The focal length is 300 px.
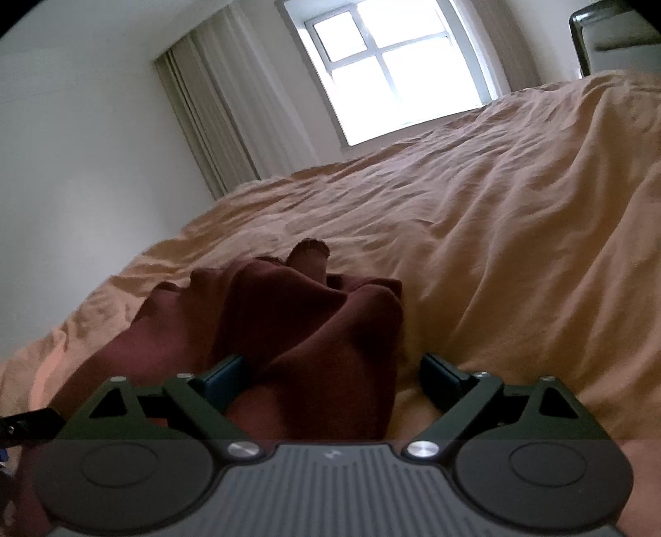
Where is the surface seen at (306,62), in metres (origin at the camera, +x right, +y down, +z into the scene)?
(-0.247, -1.925, 2.153)

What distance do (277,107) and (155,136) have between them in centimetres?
113.1

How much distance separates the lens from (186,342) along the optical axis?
0.600 ft

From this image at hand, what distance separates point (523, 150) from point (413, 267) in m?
0.247

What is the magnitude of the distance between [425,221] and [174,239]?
0.658 meters

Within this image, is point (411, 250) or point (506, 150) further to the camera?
point (506, 150)

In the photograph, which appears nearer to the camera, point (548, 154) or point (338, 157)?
point (548, 154)

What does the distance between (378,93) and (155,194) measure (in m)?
2.380

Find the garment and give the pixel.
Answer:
[313,330]

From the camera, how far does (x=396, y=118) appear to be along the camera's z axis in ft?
9.208

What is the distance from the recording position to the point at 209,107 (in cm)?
237.6

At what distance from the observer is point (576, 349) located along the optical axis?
90 mm

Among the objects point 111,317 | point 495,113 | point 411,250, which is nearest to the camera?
point 411,250

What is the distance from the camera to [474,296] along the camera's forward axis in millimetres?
142

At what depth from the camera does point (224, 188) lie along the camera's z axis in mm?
2766

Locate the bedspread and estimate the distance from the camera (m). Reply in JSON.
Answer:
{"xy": [496, 231], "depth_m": 0.174}

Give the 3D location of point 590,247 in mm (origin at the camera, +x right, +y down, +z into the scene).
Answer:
(143, -21, 126)

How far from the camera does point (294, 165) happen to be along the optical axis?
2.571 metres

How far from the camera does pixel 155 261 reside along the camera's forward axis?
632 mm
